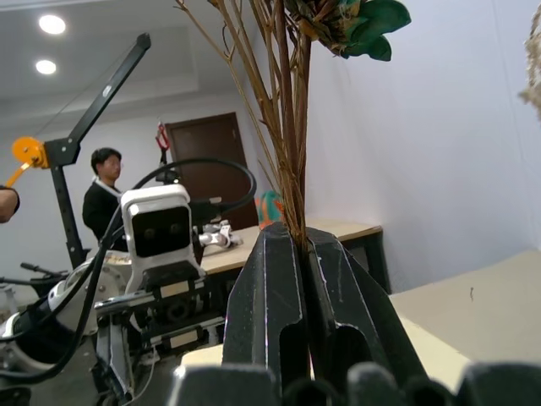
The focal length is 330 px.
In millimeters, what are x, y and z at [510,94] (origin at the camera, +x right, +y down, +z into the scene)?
(527, -233, 719)

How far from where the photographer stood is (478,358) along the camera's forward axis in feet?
1.436

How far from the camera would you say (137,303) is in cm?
21.3

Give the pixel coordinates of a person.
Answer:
(101, 199)

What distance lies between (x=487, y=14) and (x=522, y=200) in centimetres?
42.1

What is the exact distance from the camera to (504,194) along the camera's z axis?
782 mm

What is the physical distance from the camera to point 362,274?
6.9 centimetres

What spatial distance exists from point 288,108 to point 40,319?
1.020ft

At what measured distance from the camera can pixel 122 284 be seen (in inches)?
11.24

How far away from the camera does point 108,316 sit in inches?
8.17

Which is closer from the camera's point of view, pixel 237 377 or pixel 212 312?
pixel 237 377

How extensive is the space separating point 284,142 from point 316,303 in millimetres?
36

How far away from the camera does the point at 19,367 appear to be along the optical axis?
273mm

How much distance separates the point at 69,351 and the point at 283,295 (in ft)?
0.959

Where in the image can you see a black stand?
(94, 118)

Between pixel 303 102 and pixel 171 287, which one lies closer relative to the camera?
pixel 303 102

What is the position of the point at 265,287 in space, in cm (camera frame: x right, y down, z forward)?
(0.0, 1.6, 6.4)

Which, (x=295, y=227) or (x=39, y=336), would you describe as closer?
(x=295, y=227)

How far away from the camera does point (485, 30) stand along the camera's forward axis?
74.5cm
